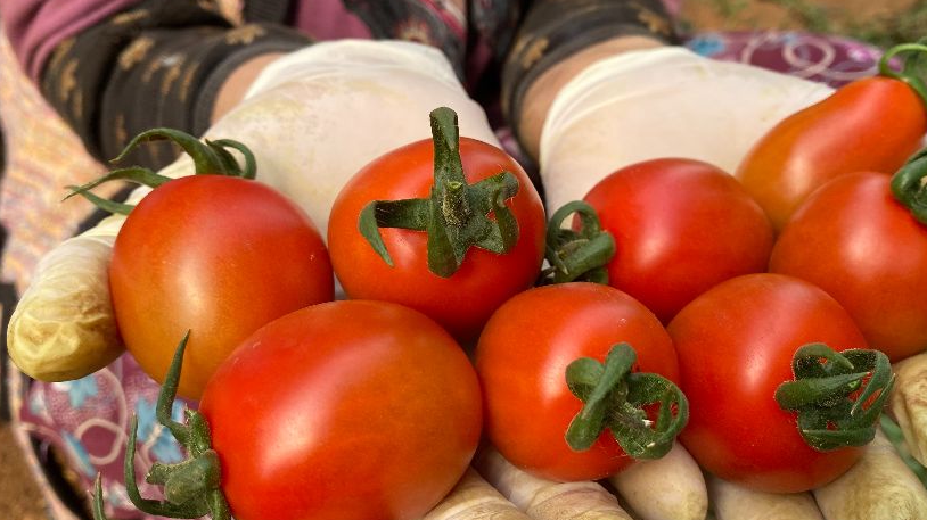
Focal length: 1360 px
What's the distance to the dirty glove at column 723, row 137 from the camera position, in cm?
38.7
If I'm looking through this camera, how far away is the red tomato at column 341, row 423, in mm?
266
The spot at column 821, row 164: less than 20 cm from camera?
No
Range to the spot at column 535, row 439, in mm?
278
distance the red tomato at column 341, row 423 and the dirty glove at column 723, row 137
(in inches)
6.5
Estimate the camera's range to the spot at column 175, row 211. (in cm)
29.4
